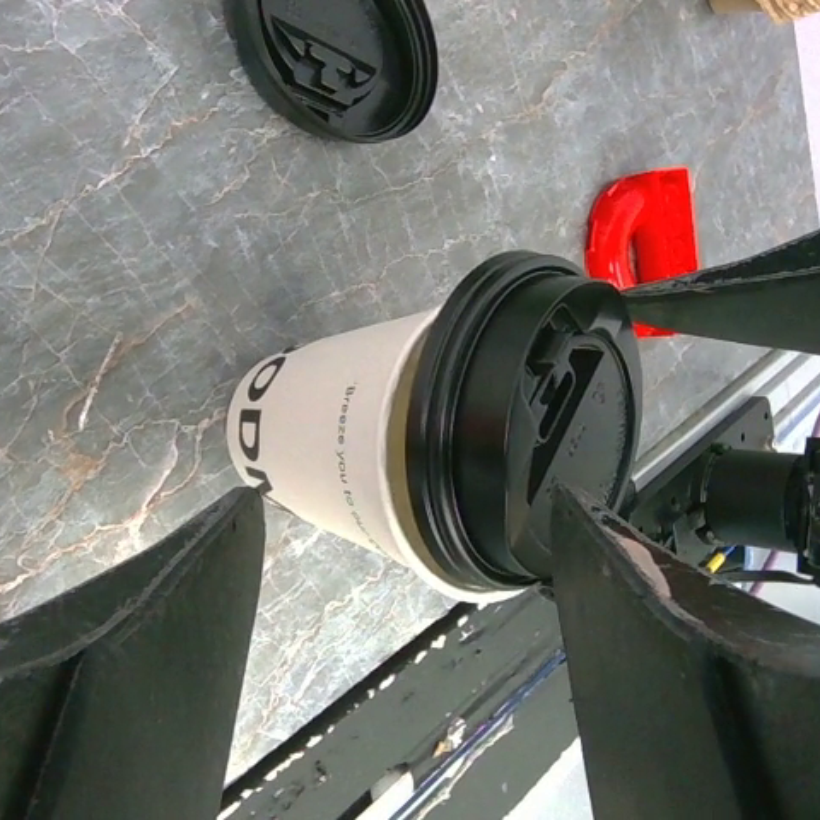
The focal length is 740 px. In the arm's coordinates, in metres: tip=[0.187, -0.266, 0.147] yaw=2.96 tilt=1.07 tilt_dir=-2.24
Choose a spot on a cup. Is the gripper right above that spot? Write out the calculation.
Cup: pixel (414, 426)
Spot straight below the gripper: (144, 470)
Gap right in the picture ≈ 0.017 m
Gap up in the picture ≈ 0.015 m
Picture right, in the arm's axes = (cos(yaw), sin(yaw)) = (cos(2.96), sin(2.96)) = (-0.984, 0.181)
Picture up, in the arm's axes = (-sin(yaw), cos(yaw)) = (-0.181, -0.984)
Move = gap right × picture right + gap up × picture up = 0.017 × (-0.984, 0.181) + 0.015 × (-0.181, -0.984) = (-0.019, -0.012) m
Goal = tip + move = (0.187, -0.266) + (-0.019, -0.012) = (0.168, -0.278) m
Length of the move = √((-0.019)² + (-0.012)²) = 0.022 m
Lined up (within 0.02 m)? 0.022 ≥ 0.02, so no
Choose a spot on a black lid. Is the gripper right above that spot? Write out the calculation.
Black lid: pixel (339, 55)
Spot straight below the gripper: (144, 470)
Gap right in the picture ≈ 0.071 m
Gap up in the picture ≈ 0.160 m
Picture right, in the arm's axes = (cos(yaw), sin(yaw)) = (cos(2.96), sin(2.96)) = (-0.984, 0.181)
Picture up, in the arm's axes = (-sin(yaw), cos(yaw)) = (-0.181, -0.984)
Move = gap right × picture right + gap up × picture up = 0.071 × (-0.984, 0.181) + 0.160 × (-0.181, -0.984) = (-0.099, -0.145) m
Goal = tip + move = (0.187, -0.266) + (-0.099, -0.145) = (0.088, -0.411) m
Length of the move = √((-0.099)² + (-0.145)²) = 0.176 m
Lined up (within 0.02 m)? 0.176 ≥ 0.02, so no
